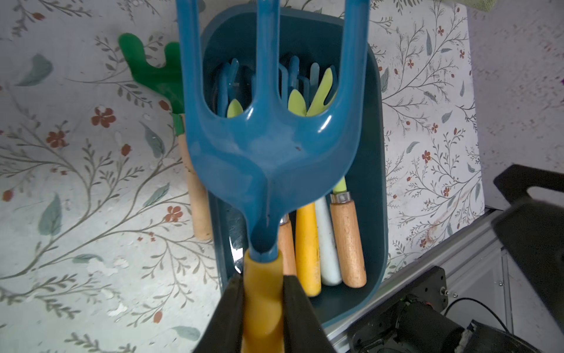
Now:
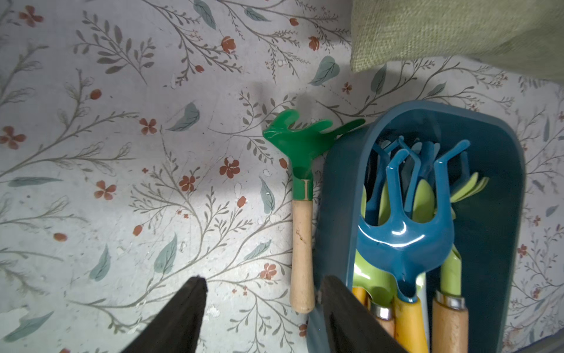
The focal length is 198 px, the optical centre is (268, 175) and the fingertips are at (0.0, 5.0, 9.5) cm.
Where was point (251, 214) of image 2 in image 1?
[140, 161]
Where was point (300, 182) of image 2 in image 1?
[178, 118]
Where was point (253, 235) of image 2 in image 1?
[147, 181]
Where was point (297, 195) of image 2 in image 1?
[178, 130]
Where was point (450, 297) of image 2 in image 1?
[338, 194]
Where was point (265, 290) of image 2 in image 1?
[175, 233]
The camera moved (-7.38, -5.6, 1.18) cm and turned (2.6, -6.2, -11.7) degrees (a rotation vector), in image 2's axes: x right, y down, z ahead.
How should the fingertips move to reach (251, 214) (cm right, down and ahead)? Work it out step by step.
In image 1: (140, 161)
Lens distortion: small
Without the rotation = (140, 161) rotated by (-2.6, 6.2, 11.7) degrees = (173, 149)
Shift in x = 173 - 251 = -78 px
Pixels from centre = 173 - 268 = -95 px
Depth = (focal length * move right - pixels from centre * move ahead) / shift = (198 * (-7.38) - (-95) * 1.18) / (-78) = (-1461.24 - (-112.1)) / (-78) = -1349.14 / (-78) = 17.3 cm
Right of the camera: about -1.5 cm
Down from the camera: about 3.2 cm
Offset = (right, down, depth) - fingertips = (-1.5, 3.2, 17.3) - (0.0, 5.0, 9.5) = (-1.5, -1.8, 7.8) cm
If I closed now, would that point be between the fingertips? no
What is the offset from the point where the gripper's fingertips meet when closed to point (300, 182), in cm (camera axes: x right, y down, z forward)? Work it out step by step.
In image 1: (178, 118)
Lens distortion: small
Without the rotation = (178, 118) rotated by (-2.6, 6.2, 11.7) degrees = (215, 116)
Shift in x = 215 - 300 = -85 px
Pixels from centre = 215 - 268 = -53 px
Depth = (focal length * move right - pixels from centre * move ahead) / shift = (198 * (-7.38) - (-53) * 1.18) / (-85) = (-1461.24 - (-62.54)) / (-85) = -1398.7 / (-85) = 16.5 cm
Right of the camera = (x - centre x) * depth / focal length = (300 - 268) * 16.5 / 198 = 2.7 cm
Down from the camera = (y - centre y) * depth / focal length = (182 - 175) * 16.5 / 198 = 0.6 cm
Offset = (right, down, depth) - fingertips = (2.7, 0.6, 16.5) - (0.0, 5.0, 9.5) = (2.7, -4.4, 7.0) cm
If I closed now, would that point be between the fingertips? no
